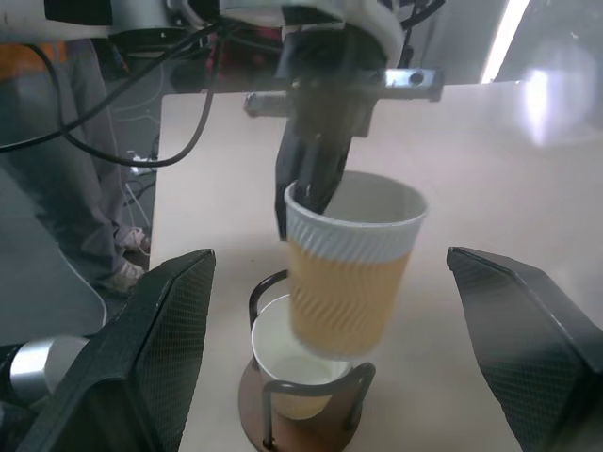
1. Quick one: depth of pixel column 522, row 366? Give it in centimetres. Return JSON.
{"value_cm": 7.0}
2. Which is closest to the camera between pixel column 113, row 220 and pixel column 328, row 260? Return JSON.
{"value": "pixel column 328, row 260"}
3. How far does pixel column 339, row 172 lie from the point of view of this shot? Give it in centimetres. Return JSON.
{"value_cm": 19.3}
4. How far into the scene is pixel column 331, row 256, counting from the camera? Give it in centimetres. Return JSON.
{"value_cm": 17.1}
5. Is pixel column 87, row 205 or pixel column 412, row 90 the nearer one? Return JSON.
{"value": "pixel column 412, row 90"}
